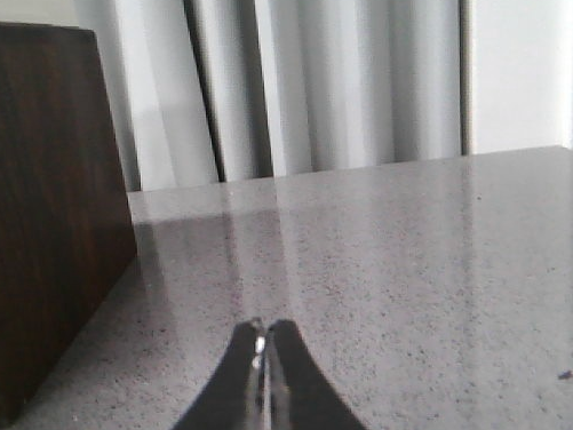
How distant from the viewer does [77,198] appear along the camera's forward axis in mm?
399

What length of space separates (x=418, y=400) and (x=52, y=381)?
21.3 cm

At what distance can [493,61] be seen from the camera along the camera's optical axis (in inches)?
29.07

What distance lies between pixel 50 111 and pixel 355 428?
0.348m

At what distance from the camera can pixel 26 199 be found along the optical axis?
0.326 m

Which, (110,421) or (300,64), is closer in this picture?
(110,421)

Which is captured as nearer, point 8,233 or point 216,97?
point 8,233

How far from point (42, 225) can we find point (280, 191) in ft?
1.258

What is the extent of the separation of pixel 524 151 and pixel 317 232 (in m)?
0.359

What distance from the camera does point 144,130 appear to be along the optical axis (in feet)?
2.500

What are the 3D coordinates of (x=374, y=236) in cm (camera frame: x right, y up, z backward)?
(8.1, -1.9, -51.6)

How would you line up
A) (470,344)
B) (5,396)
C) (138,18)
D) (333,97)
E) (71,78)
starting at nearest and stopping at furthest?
(5,396)
(470,344)
(71,78)
(138,18)
(333,97)

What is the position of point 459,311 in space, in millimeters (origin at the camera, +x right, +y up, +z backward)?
(110, -62, -365)

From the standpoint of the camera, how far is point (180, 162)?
0.772 m

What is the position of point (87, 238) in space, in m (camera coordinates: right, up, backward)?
(-0.148, -0.017, -0.411)

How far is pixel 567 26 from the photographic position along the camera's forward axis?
729 mm

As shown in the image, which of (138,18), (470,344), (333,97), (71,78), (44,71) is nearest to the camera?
(470,344)

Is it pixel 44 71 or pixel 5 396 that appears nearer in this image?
pixel 5 396

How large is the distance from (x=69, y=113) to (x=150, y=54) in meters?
0.357

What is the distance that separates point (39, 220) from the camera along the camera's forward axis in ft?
1.112

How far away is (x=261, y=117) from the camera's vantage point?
2.565ft

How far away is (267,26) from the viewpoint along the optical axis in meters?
0.725

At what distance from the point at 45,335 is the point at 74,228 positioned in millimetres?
83
